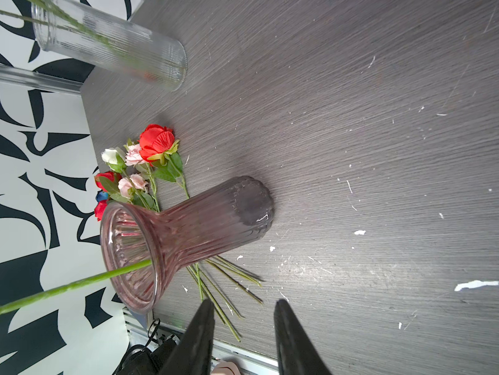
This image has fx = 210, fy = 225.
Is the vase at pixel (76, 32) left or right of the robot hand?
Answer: Left, judging by the image.
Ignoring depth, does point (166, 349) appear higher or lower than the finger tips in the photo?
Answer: In the photo, point (166, 349) appears lower than the finger tips.
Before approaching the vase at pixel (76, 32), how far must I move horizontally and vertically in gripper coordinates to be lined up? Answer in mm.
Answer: Move 226 millimetres left and 139 millimetres up.
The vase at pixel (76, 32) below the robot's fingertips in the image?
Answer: No.
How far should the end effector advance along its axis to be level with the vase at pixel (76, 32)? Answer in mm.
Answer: 288 millimetres forward.
